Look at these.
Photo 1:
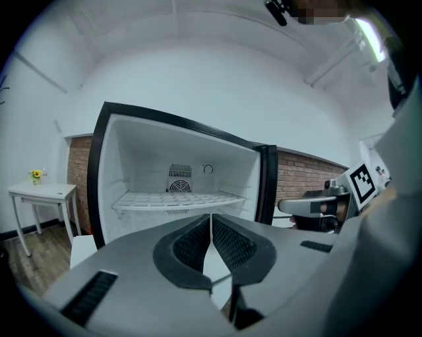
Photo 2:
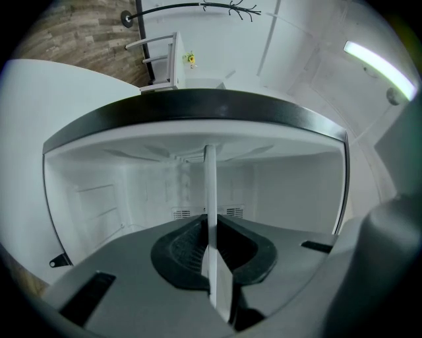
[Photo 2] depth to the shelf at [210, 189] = 0.089 m
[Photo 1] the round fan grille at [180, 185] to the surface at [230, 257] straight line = 0.325 m
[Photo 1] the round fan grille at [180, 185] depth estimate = 0.363 m
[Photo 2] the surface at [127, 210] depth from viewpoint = 0.230 m
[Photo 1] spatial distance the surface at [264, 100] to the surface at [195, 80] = 0.717 m
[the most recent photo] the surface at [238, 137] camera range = 0.063 m
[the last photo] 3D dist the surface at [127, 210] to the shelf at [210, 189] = 0.304 m
